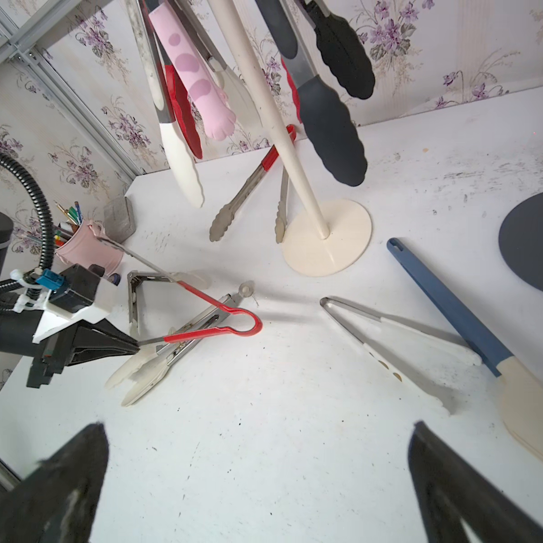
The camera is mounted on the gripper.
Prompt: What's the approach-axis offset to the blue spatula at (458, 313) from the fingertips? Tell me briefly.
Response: 196 mm forward.

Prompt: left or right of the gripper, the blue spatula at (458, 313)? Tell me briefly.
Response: I'd say right.

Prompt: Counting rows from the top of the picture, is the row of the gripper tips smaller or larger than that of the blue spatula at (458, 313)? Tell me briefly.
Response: The row number is larger for the gripper tips.

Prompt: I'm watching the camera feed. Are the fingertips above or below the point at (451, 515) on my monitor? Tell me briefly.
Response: In the frame, the fingertips are above the point at (451, 515).

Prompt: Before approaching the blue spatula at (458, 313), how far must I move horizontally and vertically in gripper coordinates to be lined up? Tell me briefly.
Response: Shift 206 mm right and 86 mm down.

